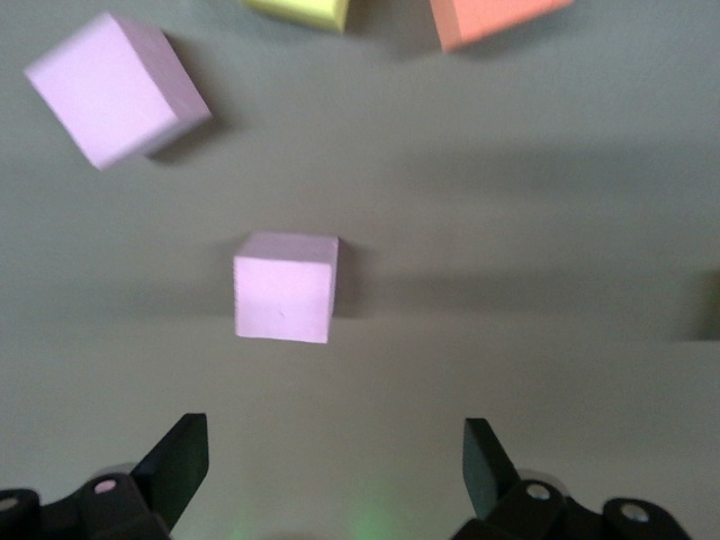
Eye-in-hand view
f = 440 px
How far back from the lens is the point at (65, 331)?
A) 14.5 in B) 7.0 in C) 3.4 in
A)
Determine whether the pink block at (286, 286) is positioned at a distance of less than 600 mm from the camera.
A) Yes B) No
A)
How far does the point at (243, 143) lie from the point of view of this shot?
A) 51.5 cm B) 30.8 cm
B)
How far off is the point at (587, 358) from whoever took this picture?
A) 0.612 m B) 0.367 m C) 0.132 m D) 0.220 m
B)
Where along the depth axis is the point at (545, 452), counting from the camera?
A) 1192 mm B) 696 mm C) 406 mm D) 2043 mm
C)
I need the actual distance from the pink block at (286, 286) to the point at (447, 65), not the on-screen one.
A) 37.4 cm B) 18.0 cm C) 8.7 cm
B)
